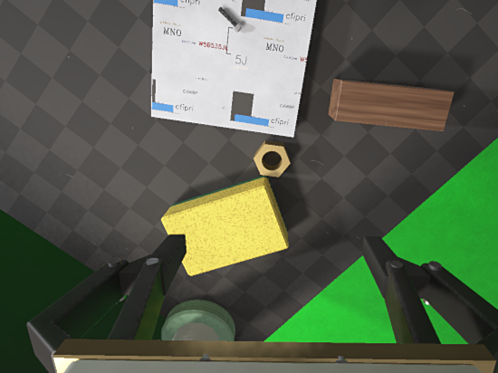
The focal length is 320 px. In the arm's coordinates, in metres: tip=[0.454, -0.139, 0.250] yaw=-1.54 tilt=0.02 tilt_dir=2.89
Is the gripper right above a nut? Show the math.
Nut: at (272, 168)
Going straight down, the gripper lands at: (276, 149)
Offset right in the picture ≈ -0.005 m
Offset up in the picture ≈ -0.018 m
Picture right, in the arm's axes = (cos(yaw), sin(yaw)) = (cos(-1.54), sin(-1.54)) = (0.031, -1.000)
Picture up, in the arm's axes = (-sin(yaw), cos(yaw)) = (1.000, 0.031)
Move = offset right × picture right + offset up × picture up = -0.005 × (0.031, -1.000) + (-0.018) × (1.000, 0.031) = (-0.018, 0.004) m
Goal = tip + move = (0.454, -0.139) + (-0.018, 0.004) = (0.436, -0.135) m
Length of the move = √((-0.018)² + 0.004²) = 0.018 m
Lined up (within 0.02 m)? 0.018 < 0.02, so yes
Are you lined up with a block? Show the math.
Block: at (389, 104)
Going straight down, the gripper lands at: (276, 149)
Offset right in the picture ≈ 0.098 m
Offset up in the picture ≈ 0.051 m
Picture right, in the arm's axes = (cos(yaw), sin(yaw)) = (cos(-1.54), sin(-1.54)) = (0.031, -1.000)
Picture up, in the arm's axes = (-sin(yaw), cos(yaw)) = (1.000, 0.031)
Move = offset right × picture right + offset up × picture up = 0.098 × (0.031, -1.000) + 0.051 × (1.000, 0.031) = (0.054, -0.096) m
Goal = tip + move = (0.454, -0.139) + (0.054, -0.096) = (0.508, -0.235) m
Length of the move = √(0.054² + (-0.096)²) = 0.110 m
Lined up (within 0.02 m)? 0.110 ≥ 0.02, so no
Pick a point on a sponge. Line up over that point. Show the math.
Sponge: at (228, 225)
Going straight down, the gripper lands at: (276, 149)
Offset right in the picture ≈ -0.047 m
Offset up in the picture ≈ -0.072 m
Picture right, in the arm's axes = (cos(yaw), sin(yaw)) = (cos(-1.54), sin(-1.54)) = (0.031, -1.000)
Picture up, in the arm's axes = (-sin(yaw), cos(yaw)) = (1.000, 0.031)
Move = offset right × picture right + offset up × picture up = -0.047 × (0.031, -1.000) + (-0.072) × (1.000, 0.031) = (-0.073, 0.045) m
Goal = tip + move = (0.454, -0.139) + (-0.073, 0.045) = (0.381, -0.094) m
Length of the move = √((-0.073)² + 0.045²) = 0.086 m
Already lined up (within 0.02 m)? 0.086 ≥ 0.02, so no
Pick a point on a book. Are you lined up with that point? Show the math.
Book: at (224, 58)
Going straight down, the gripper lands at: (276, 149)
Offset right in the picture ≈ -0.048 m
Offset up in the picture ≈ 0.089 m
Picture right, in the arm's axes = (cos(yaw), sin(yaw)) = (cos(-1.54), sin(-1.54)) = (0.031, -1.000)
Picture up, in the arm's axes = (-sin(yaw), cos(yaw)) = (1.000, 0.031)
Move = offset right × picture right + offset up × picture up = -0.048 × (0.031, -1.000) + 0.089 × (1.000, 0.031) = (0.088, 0.051) m
Goal = tip + move = (0.454, -0.139) + (0.088, 0.051) = (0.542, -0.088) m
Length of the move = √(0.088² + 0.051²) = 0.102 m
Lined up (within 0.02 m)? 0.102 ≥ 0.02, so no
